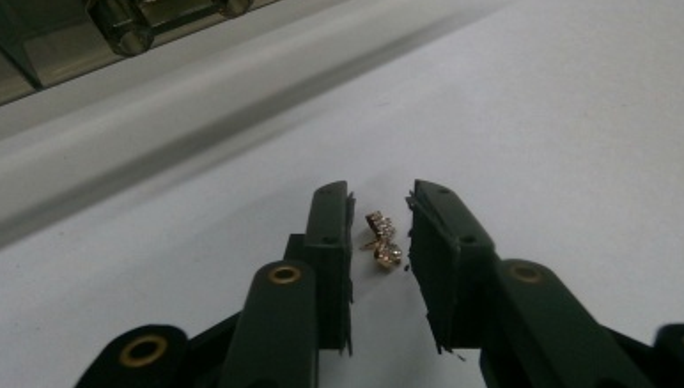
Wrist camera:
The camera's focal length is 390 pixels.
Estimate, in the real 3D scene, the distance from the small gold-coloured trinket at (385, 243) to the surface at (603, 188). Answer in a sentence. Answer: The distance separating the small gold-coloured trinket at (385, 243) and the surface at (603, 188) is roughly 8.4 centimeters.
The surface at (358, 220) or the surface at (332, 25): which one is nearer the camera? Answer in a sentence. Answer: Looking at the surface at (358, 220) and the surface at (332, 25), the camera sits closer to the surface at (358, 220).
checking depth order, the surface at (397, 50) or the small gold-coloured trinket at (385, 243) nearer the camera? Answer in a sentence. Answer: From the camera's viewpoint, the closer of the surface at (397, 50) and the small gold-coloured trinket at (385, 243) is the small gold-coloured trinket at (385, 243).
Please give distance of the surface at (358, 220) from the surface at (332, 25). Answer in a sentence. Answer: Measured point to point, the surface at (358, 220) and the surface at (332, 25) are 8.6 centimeters apart.
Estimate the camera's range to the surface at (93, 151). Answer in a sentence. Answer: The image puts the surface at (93, 151) at a depth of 12.4 centimeters.
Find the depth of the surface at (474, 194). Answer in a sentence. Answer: The camera is separated from the surface at (474, 194) by 13.0 centimeters.
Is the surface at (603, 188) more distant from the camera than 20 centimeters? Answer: No.
